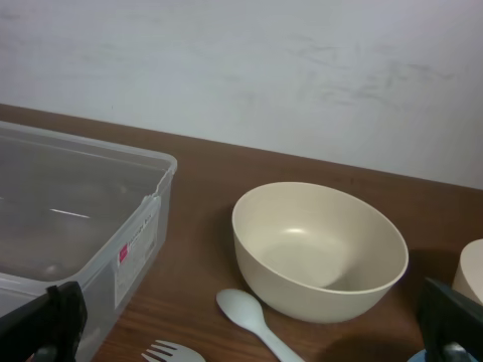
**Which way should a virtual pan shift the view, left or right, so that the container at (47, 200) drifts toward the edge?**
right

**Is a small leftward camera yaw a good way to centre the cream bowl at (322, 254)?**
no

**Going by the picture, should the container at (47, 200) be shifted right or left to make it more off-centre?**
left

